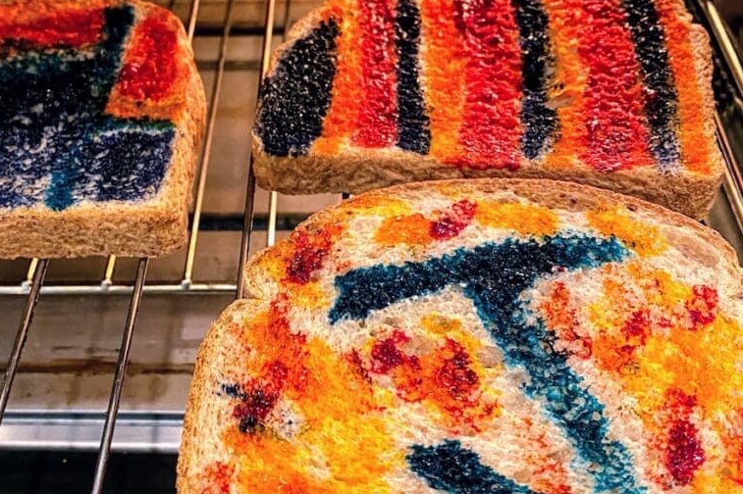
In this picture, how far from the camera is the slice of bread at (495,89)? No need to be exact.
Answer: 15 inches
